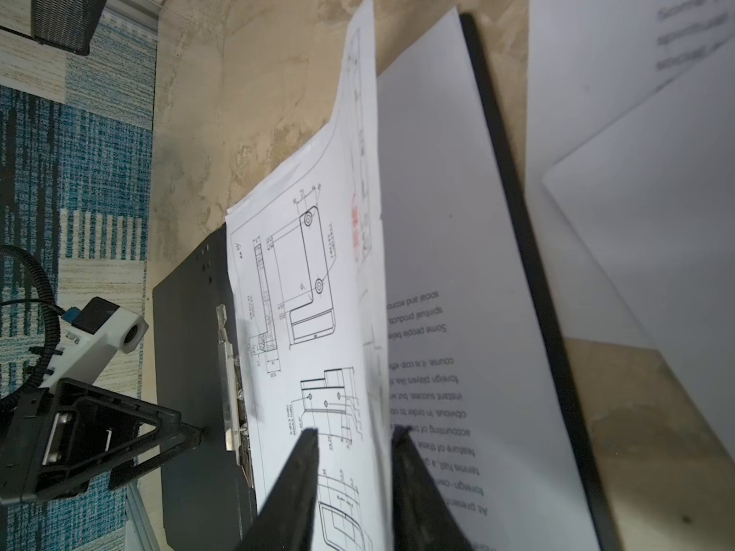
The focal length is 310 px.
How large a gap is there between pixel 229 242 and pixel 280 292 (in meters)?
0.091

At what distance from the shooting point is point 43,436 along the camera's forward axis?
0.187m

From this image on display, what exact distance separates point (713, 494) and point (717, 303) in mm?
46

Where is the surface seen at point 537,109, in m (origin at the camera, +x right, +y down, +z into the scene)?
(0.059, -0.054, 0.110)

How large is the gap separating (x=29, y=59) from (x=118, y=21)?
5.29 inches

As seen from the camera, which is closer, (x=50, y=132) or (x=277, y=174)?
(x=277, y=174)

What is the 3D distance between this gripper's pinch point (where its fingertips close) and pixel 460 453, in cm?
5.8

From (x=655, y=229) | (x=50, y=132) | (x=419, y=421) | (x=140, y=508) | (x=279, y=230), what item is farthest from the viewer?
(x=140, y=508)

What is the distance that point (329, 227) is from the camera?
0.178 meters

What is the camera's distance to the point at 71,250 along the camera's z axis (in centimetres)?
45.5

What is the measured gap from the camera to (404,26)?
14.7 centimetres

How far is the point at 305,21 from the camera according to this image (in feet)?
0.659

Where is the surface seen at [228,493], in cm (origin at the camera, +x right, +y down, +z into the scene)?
(-12.4, 18.0, 27.0)

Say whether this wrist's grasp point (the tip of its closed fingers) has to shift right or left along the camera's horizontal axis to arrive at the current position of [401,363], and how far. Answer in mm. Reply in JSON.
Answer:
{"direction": "right", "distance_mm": 21}

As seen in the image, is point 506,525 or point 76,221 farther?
point 76,221

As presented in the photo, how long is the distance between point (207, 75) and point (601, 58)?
13.73 inches

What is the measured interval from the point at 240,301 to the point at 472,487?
0.204 meters

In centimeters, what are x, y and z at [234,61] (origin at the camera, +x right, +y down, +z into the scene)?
(-11.9, -17.9, 27.0)

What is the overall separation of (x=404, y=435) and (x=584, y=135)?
0.340 feet

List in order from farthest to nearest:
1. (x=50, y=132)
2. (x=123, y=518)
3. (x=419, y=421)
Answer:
(x=123, y=518), (x=50, y=132), (x=419, y=421)

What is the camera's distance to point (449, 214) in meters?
0.131

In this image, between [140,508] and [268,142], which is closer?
[268,142]

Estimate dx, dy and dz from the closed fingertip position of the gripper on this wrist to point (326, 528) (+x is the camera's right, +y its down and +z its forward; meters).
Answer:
(-0.019, 0.088, 0.086)

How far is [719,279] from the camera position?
0.272 feet

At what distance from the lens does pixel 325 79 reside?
0.187 meters

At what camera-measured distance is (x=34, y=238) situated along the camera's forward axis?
0.424 m

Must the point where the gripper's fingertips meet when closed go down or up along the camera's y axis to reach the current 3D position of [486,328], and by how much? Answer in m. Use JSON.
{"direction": "up", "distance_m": 0.030}
